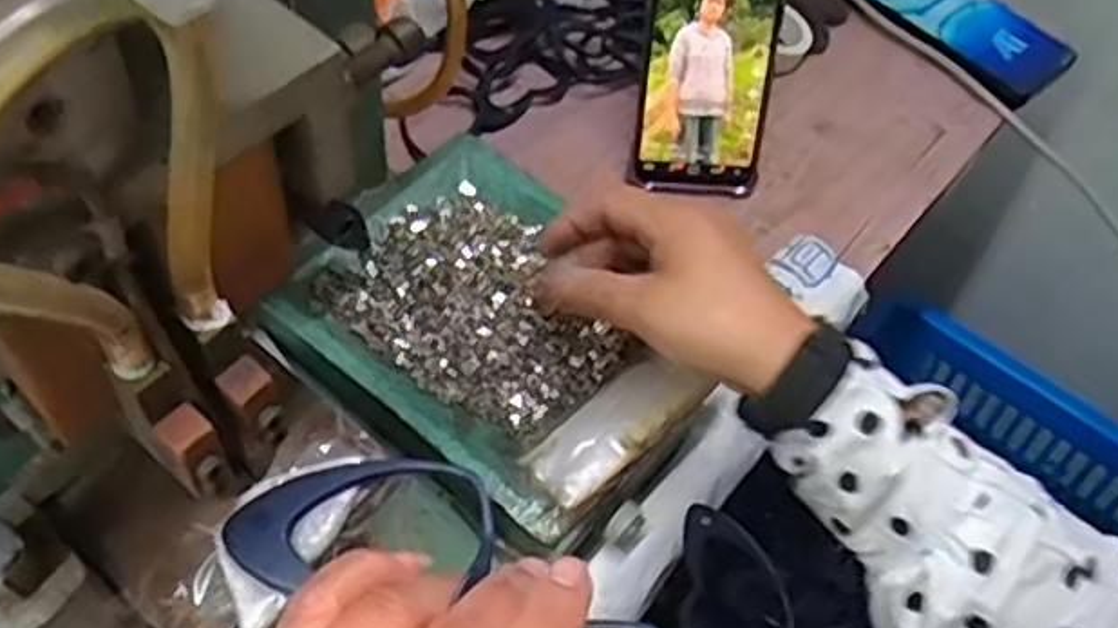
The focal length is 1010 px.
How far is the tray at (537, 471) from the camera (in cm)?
48.4
